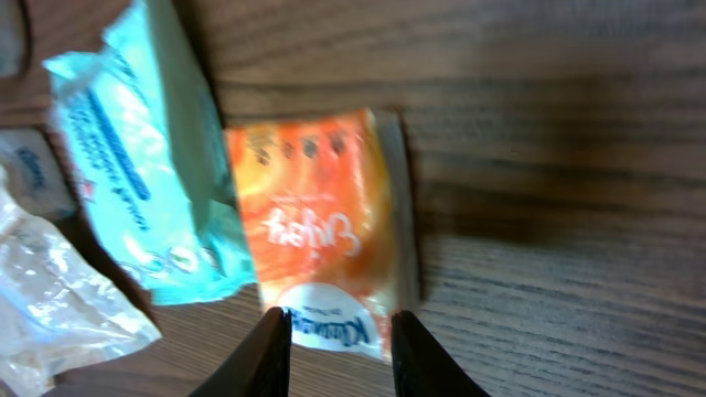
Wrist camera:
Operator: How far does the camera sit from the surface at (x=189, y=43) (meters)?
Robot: 0.134 meters
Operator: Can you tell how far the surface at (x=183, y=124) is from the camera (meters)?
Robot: 0.126 meters
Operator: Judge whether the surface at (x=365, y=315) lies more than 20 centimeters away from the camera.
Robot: no
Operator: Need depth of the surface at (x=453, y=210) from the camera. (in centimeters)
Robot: 11.4 centimeters
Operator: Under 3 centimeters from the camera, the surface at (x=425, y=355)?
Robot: no
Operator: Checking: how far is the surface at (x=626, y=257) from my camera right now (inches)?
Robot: 3.8 inches
